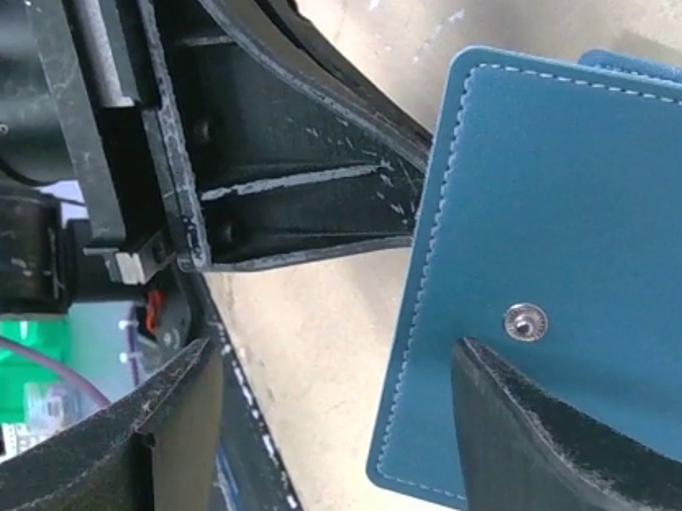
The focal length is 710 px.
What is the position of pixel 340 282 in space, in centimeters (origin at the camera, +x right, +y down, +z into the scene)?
(0.0, 1.2, 31.3)

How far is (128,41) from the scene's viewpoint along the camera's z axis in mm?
164

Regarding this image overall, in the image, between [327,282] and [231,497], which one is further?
[231,497]

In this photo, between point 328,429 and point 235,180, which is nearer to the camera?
point 235,180

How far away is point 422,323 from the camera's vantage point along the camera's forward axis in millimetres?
149

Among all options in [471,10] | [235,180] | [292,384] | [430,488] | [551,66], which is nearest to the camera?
[551,66]

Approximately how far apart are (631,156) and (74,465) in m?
0.104

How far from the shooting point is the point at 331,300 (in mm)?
320

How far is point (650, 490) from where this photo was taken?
0.229 ft

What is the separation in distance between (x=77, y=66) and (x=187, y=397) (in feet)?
0.304

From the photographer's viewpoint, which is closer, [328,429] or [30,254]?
[328,429]

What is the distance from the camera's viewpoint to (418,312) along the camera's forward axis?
149 millimetres

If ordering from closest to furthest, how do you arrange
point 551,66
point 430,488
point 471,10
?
1. point 551,66
2. point 430,488
3. point 471,10

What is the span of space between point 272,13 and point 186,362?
0.333 ft

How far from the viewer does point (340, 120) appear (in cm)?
18.5

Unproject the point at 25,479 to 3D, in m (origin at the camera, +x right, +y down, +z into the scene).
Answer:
(-0.034, 0.024, 0.075)

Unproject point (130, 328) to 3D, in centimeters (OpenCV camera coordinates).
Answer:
(-18.2, 6.3, 61.3)

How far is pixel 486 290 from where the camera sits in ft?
0.468

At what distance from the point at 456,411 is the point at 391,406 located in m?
0.021

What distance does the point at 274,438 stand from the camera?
37.9 cm

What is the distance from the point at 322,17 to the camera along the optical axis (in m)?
0.321

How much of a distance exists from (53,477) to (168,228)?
12.5 centimetres

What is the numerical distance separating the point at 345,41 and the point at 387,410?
7.56 inches
